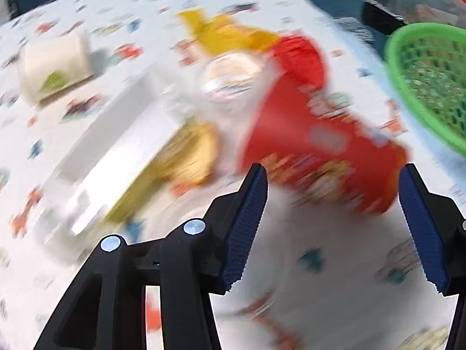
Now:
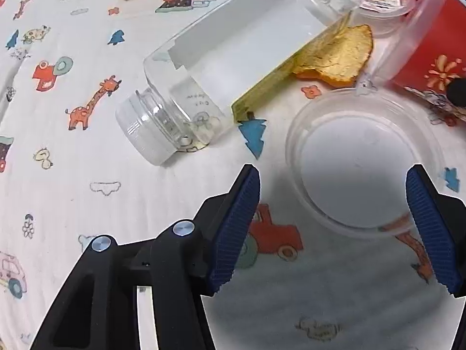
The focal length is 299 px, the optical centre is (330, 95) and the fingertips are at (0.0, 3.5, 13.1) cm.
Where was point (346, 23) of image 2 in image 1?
[196, 123]
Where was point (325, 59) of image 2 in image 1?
[188, 157]
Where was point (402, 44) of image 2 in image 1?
[240, 142]
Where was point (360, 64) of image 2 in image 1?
[212, 162]
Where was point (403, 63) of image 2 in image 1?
[242, 162]
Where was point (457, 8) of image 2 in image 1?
[285, 98]
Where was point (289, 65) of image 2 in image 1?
[149, 173]
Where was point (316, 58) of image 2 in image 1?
[180, 158]
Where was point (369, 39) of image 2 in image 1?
[217, 136]
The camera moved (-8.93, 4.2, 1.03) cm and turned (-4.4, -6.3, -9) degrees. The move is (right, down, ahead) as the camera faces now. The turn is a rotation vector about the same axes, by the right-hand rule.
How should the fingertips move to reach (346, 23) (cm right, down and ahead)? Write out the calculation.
Match in image 1: (196, 123)
Lens distortion: too large to triangulate
Depth ~ 20.3 cm
Right of the camera ~ 1.2 cm
Down from the camera ~ -5.0 cm
Offset = (right, down, depth) - fingertips = (1.2, -5.0, 20.3) - (0.0, 3.5, 13.1) = (1.2, -8.5, 7.2) cm
Between the fingers? no
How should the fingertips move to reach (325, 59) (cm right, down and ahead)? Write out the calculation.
Match in image 1: (188, 157)
Lens distortion: too large to triangulate
Depth ~ 19.9 cm
Right of the camera = (x - centre x) * depth / focal length = (325 - 330) * 19.9 / 299 = -0.3 cm
Down from the camera = (y - centre y) * depth / focal length = (59 - 95) * 19.9 / 299 = -2.4 cm
Offset = (right, down, depth) - fingertips = (-0.3, -2.4, 19.9) - (0.0, 3.5, 13.1) = (-0.3, -5.9, 6.8) cm
Between the fingers? no
